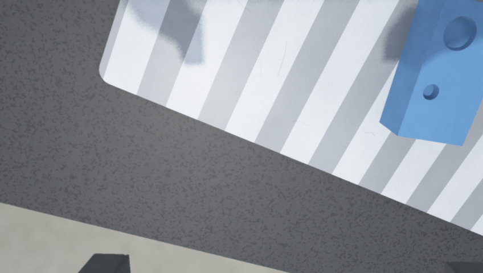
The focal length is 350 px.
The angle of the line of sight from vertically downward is 21 degrees.
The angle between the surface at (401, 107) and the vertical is 0 degrees.
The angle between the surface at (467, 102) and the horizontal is 0 degrees.
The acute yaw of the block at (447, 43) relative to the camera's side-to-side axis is 80 degrees.
